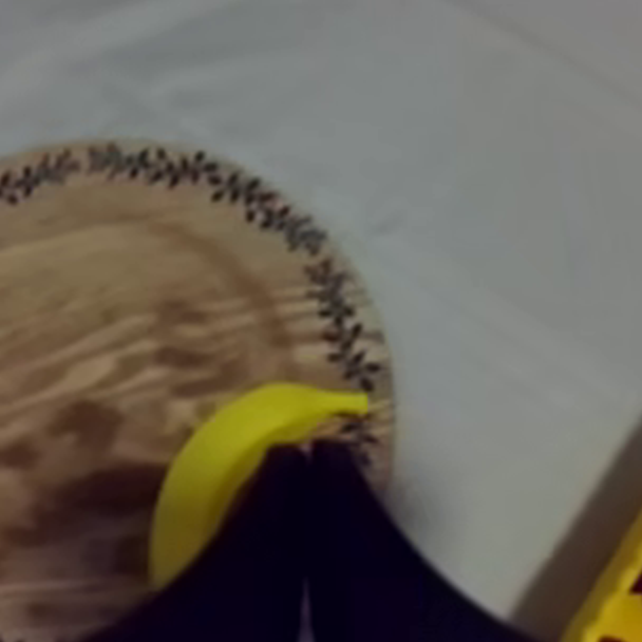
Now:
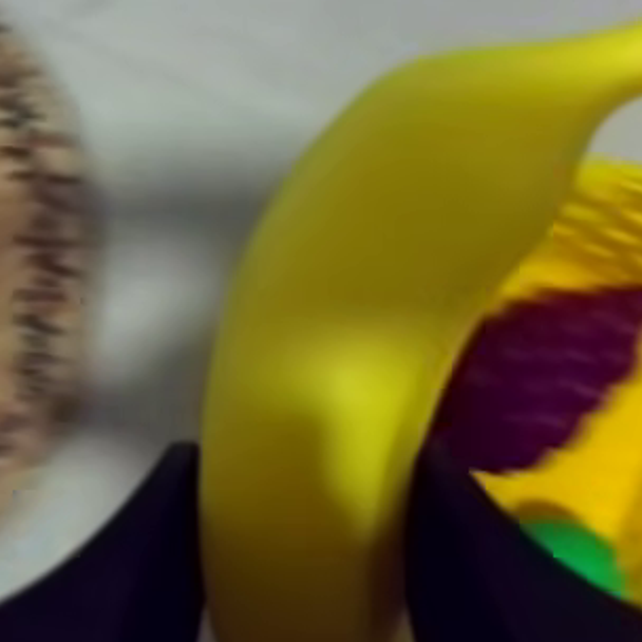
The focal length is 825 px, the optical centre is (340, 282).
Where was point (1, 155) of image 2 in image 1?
[320, 339]
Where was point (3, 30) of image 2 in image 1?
[320, 236]
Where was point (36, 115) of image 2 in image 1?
[353, 312]
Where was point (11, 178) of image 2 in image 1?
[328, 359]
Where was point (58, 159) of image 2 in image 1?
[370, 347]
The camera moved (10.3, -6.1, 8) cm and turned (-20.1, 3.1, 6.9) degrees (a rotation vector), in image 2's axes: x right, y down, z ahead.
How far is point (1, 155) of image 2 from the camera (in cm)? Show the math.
Same point in image 1: (320, 339)
Lens distortion: too large to triangulate
Estimated depth ~ 31.9 cm
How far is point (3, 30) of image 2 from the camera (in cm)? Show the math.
Same point in image 1: (320, 236)
Lens distortion: too large to triangulate
Estimated depth ~ 32.2 cm
